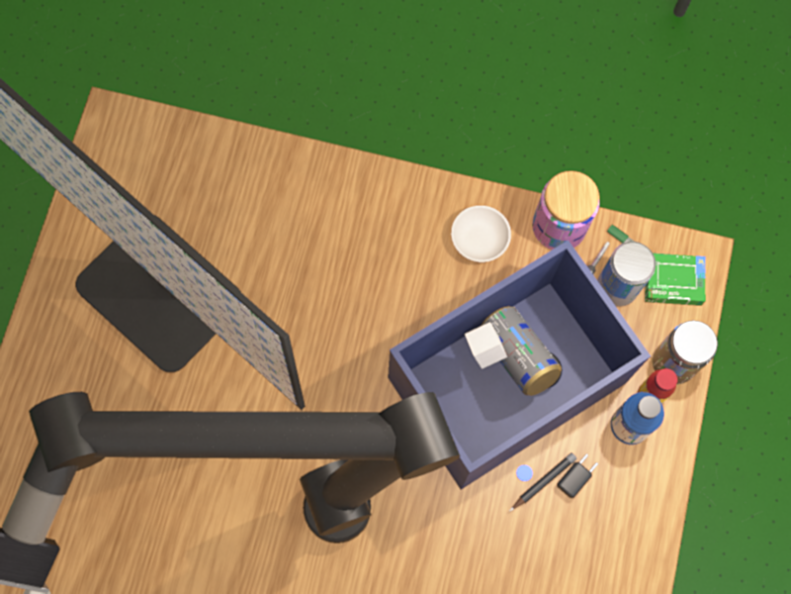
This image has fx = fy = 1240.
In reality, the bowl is 0.09 meters wide.
